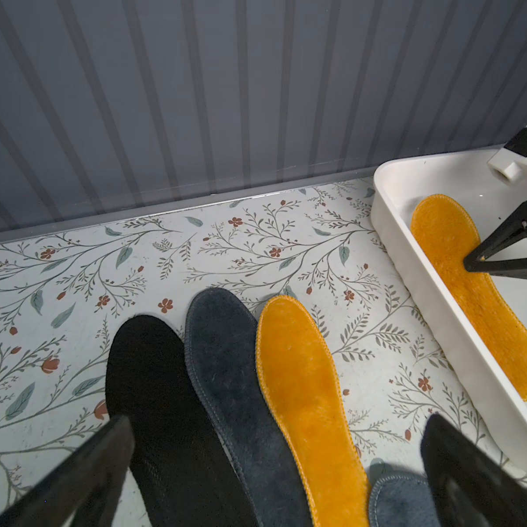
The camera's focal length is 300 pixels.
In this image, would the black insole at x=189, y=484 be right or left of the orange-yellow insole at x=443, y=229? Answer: left
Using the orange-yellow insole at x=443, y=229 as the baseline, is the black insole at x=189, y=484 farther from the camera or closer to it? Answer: closer
